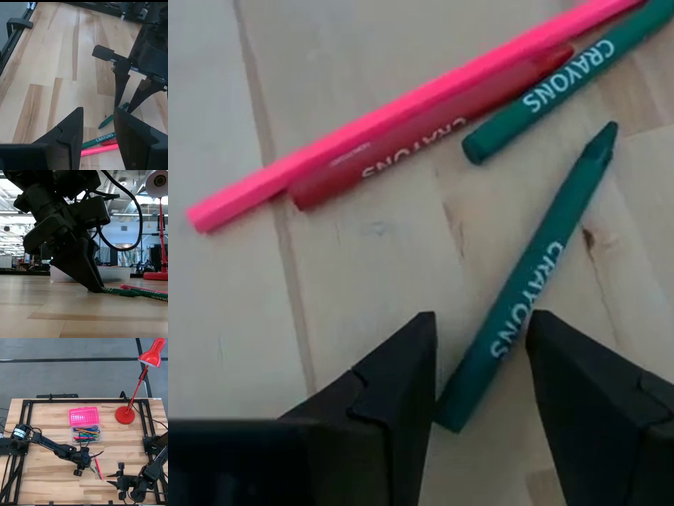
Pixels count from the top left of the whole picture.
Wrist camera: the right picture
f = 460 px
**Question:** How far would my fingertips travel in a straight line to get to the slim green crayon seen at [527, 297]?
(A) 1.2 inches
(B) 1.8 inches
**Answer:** (A) 1.2 inches

